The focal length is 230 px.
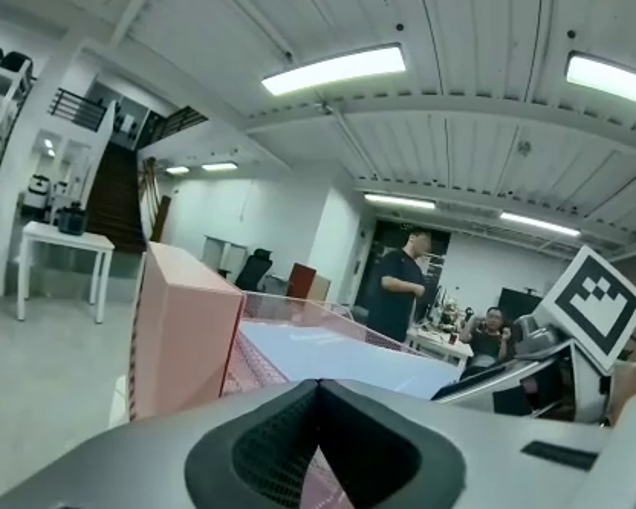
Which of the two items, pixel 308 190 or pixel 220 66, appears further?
pixel 308 190

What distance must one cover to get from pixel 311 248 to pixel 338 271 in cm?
100.0

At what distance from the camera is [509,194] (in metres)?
2.816

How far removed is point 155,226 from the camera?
401.9 centimetres

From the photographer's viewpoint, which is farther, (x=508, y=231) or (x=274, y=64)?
(x=508, y=231)

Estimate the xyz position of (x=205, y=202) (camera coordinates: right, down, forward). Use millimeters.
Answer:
(-2615, -1236, 5029)

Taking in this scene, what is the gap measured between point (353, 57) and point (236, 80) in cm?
170.9

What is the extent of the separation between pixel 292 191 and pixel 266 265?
1.443 meters

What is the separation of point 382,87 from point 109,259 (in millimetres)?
2944

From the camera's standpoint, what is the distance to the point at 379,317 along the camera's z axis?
5.615ft

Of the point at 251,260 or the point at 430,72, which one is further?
the point at 251,260

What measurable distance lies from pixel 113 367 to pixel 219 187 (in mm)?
4374

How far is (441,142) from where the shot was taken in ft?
7.940

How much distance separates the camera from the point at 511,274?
3.811 metres

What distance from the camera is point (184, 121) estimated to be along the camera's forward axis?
4.492m

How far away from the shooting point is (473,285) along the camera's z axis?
161.29 inches

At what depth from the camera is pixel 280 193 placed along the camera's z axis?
411.1cm

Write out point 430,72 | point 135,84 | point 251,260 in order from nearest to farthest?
point 430,72, point 251,260, point 135,84

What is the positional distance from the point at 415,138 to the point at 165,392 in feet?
10.206

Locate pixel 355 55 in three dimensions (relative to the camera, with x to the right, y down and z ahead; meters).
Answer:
(0.240, -1.291, 1.232)

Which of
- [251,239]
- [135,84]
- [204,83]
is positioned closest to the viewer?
[204,83]

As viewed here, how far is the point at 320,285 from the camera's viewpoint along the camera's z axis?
367.5 centimetres

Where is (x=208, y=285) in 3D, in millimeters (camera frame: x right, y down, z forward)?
(-83, 23, 164)
